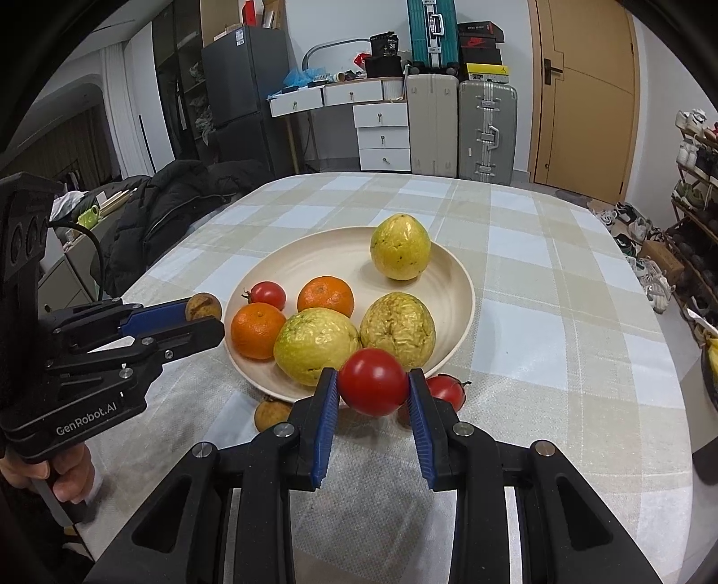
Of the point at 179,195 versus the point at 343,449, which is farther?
the point at 179,195

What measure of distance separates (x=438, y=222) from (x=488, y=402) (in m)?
0.274

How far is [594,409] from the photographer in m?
0.155

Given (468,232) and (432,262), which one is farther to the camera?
(468,232)

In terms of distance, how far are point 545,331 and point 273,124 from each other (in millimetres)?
2532

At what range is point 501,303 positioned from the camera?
24.8 centimetres

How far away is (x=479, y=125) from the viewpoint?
1449 mm

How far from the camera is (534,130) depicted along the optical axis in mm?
1645

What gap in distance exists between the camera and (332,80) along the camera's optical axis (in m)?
1.580

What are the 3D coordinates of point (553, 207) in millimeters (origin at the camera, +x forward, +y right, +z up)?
(418, 350, 198)

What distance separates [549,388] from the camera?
0.582 ft

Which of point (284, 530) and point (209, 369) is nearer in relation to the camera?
point (284, 530)

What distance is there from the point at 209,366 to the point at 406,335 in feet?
0.587

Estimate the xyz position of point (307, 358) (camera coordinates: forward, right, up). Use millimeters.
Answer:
(165, -40, -29)

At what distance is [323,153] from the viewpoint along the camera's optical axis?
90.57 inches

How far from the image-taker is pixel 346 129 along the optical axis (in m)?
2.057

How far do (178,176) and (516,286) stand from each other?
103.0 cm
